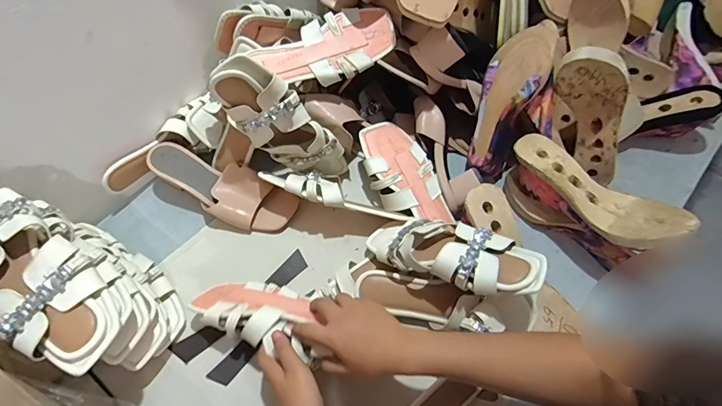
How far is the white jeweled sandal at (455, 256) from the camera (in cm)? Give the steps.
Endpoints: (373, 232), (542, 285)
Physical size ≈ 23.2 cm
Size in the image = √((542 − 373)² + (285 − 232)²) = 177 px
Focal length ≈ 400 px
Distance = focal length × physical size ÷ size in the image = 400 × 23.2 ÷ 177 = 52.4 cm
